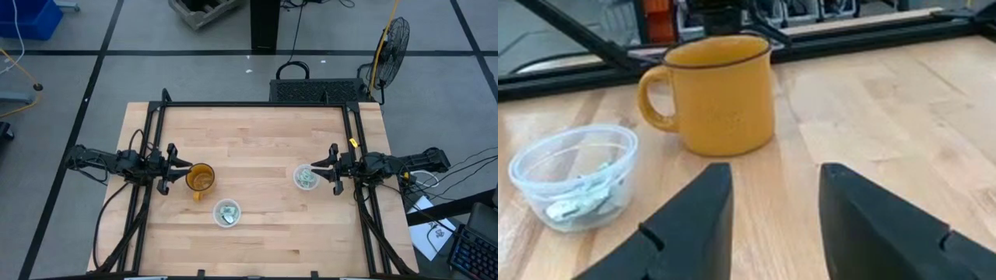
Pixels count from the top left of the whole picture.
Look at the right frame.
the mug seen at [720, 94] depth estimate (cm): 47.7
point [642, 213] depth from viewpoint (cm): 43.7
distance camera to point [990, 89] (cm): 58.3
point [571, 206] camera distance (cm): 38.7
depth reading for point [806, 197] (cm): 43.5
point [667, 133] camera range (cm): 57.8
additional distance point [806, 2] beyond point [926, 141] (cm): 187.5
